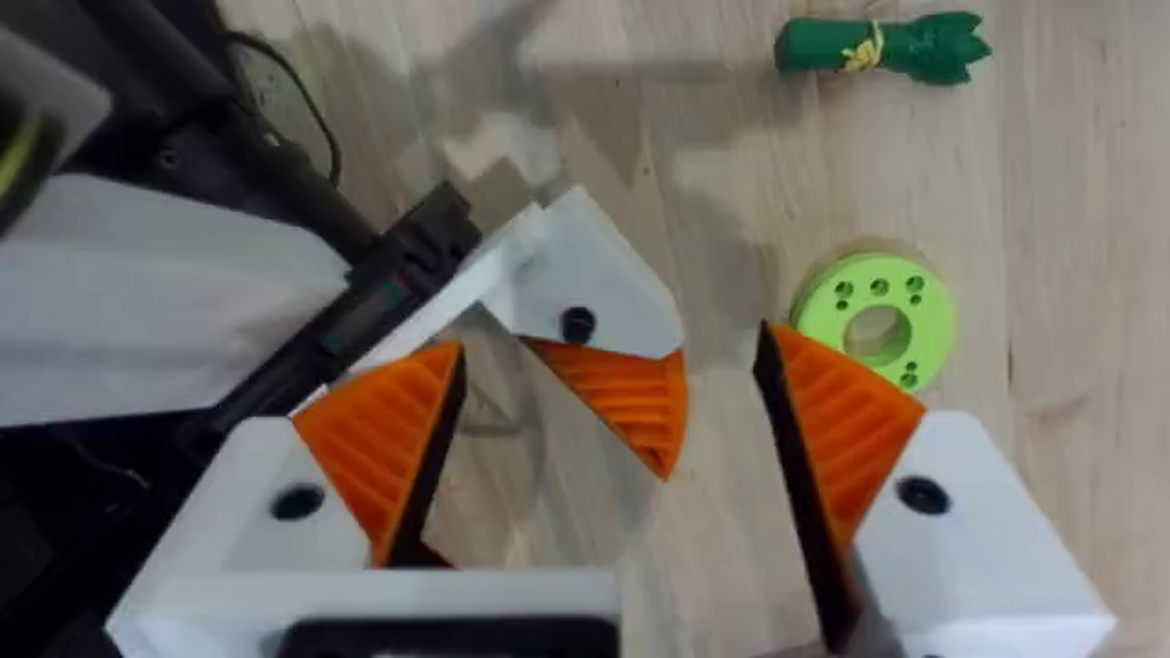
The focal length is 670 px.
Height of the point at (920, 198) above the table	0cm.
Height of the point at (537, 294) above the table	19cm.
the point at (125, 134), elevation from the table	19cm.
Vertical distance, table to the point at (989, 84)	0cm.
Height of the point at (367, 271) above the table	19cm.
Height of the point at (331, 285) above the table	20cm.
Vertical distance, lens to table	37cm.
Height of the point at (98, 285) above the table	25cm.
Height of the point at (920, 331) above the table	2cm.
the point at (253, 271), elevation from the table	22cm.
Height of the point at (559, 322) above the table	18cm.
